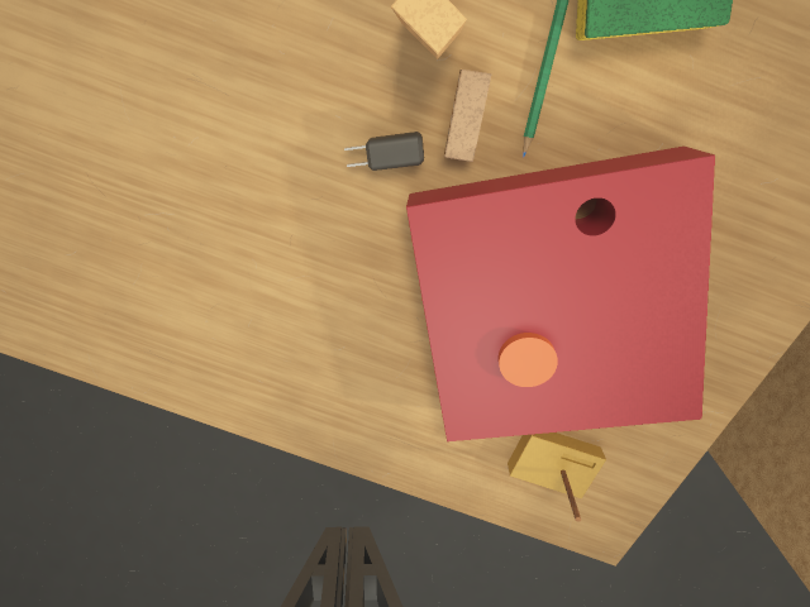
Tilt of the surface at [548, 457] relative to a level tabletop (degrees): 0°
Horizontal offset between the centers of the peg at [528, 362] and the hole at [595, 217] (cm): 12 centimetres
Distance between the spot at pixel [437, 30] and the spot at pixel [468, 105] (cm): 9 centimetres
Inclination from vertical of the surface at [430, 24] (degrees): 90°
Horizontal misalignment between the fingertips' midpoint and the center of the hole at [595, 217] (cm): 14 centimetres
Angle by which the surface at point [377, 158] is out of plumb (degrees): 88°
